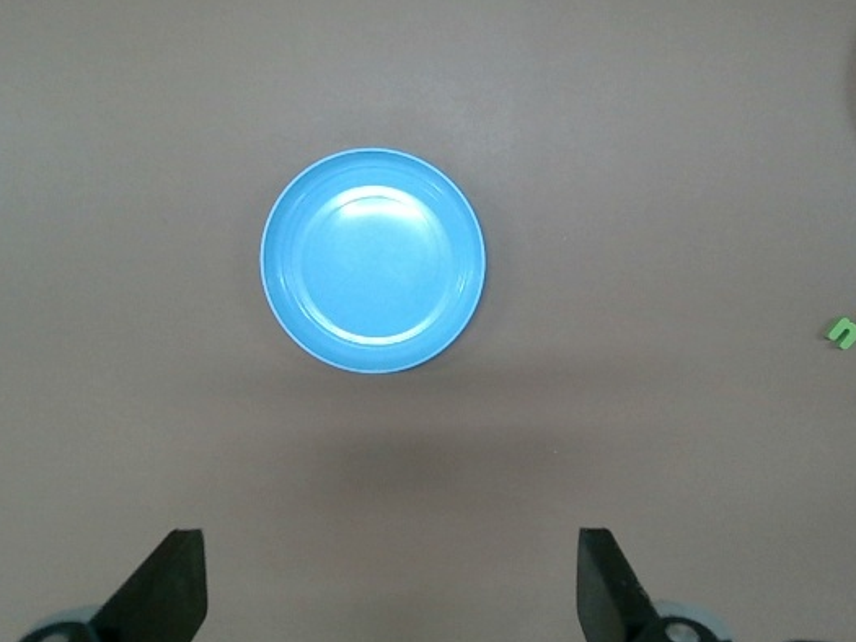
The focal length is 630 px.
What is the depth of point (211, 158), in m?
0.57
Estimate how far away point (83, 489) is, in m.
0.61
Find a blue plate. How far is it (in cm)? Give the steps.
Position in the image: (372, 238)
Edge pixels: (261, 260), (485, 260)
Apparent size = 485 - 261 = 224 px
Real size ~ 19.6 cm
Distance from the camera = focal length * real size / apparent size = 630 * 19.6 / 224 = 55.1 cm
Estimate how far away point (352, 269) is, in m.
0.57
